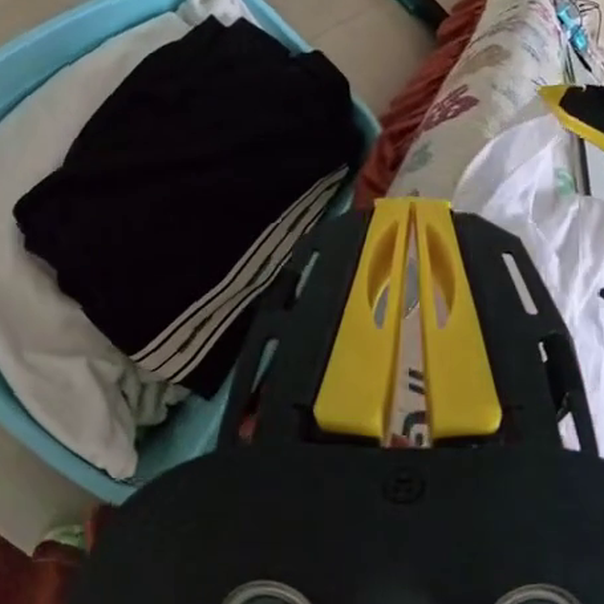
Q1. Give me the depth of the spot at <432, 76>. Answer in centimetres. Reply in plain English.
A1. The z-distance from the camera to the spot at <432, 76> is 91.8 centimetres.

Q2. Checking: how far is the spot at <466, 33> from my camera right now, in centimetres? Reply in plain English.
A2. From where the picture was taken, the spot at <466, 33> is about 91.5 centimetres away.

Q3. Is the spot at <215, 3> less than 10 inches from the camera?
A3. Nope

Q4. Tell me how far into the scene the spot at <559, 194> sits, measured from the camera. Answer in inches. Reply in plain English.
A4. Along the camera's viewing axis, the spot at <559, 194> is 12.5 inches out.

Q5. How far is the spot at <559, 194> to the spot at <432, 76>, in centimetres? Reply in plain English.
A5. Straight-line distance, the spot at <559, 194> to the spot at <432, 76>: 82.8 centimetres.

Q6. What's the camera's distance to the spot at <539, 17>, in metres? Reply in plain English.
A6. The range from the camera to the spot at <539, 17> is 0.675 metres.

